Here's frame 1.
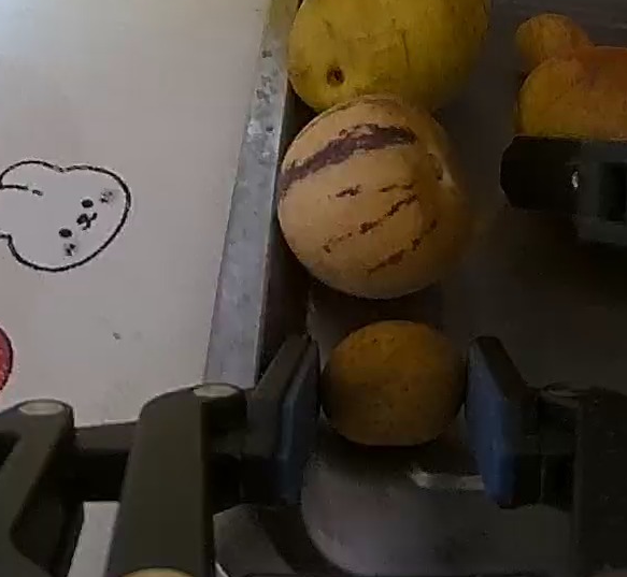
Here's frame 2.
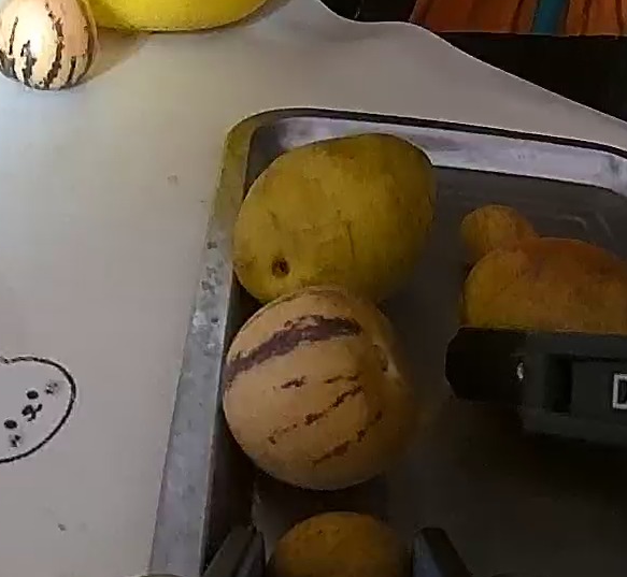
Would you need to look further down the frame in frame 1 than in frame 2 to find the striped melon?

no

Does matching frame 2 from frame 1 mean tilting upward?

yes

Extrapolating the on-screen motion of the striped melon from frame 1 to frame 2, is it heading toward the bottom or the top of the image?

the bottom

